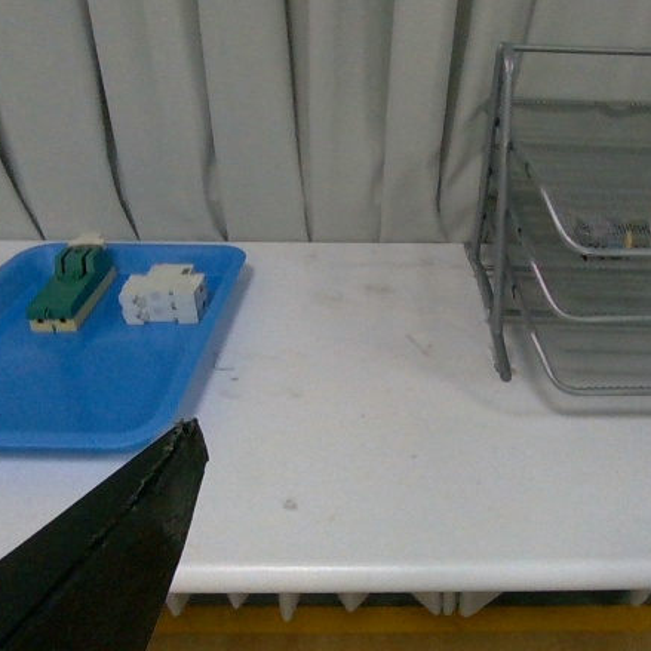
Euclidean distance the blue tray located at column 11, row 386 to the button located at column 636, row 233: 57 cm
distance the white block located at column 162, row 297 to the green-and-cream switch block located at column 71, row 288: 10 cm
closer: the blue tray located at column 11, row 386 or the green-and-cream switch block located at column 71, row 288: the blue tray
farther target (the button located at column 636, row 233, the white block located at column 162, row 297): the white block
